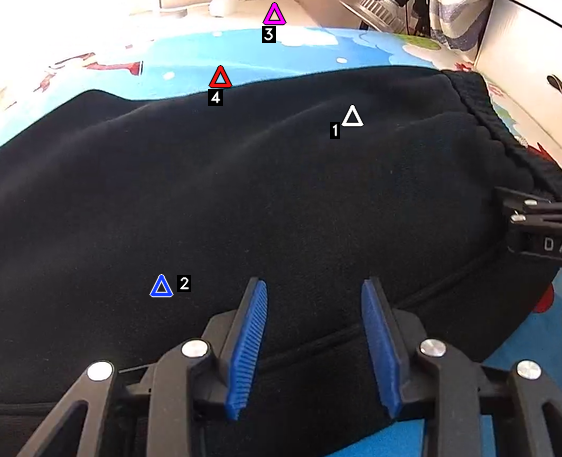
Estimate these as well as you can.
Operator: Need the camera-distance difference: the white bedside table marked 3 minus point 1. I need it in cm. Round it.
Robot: 38cm
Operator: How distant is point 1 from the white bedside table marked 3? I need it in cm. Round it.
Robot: 55cm
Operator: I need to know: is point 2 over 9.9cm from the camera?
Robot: yes
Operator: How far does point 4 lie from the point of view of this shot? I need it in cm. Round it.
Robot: 32cm
